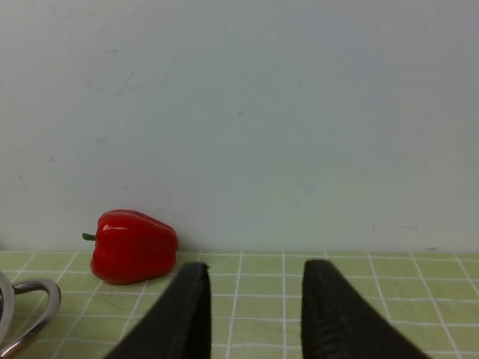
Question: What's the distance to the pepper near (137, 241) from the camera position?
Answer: 54.9 cm

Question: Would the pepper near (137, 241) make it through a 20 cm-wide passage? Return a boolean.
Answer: true

